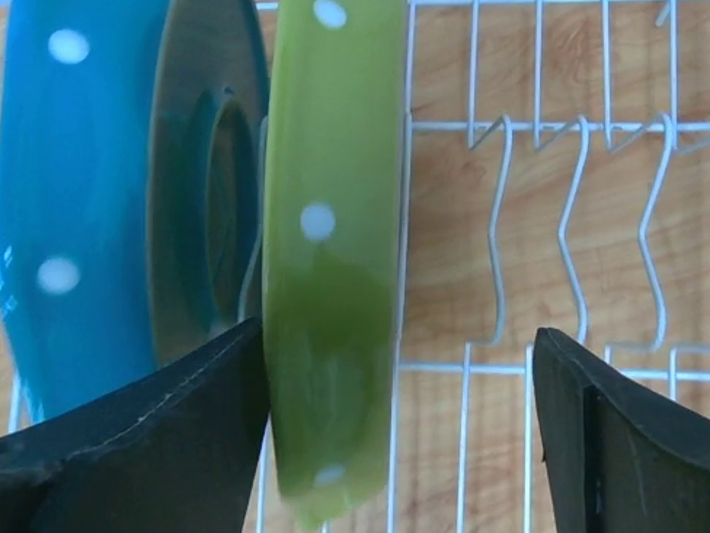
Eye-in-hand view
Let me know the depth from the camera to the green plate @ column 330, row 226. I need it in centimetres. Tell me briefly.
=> 11.7 centimeters, roughly.
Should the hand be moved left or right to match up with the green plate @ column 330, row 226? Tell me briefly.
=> It's left for the green plate @ column 330, row 226.
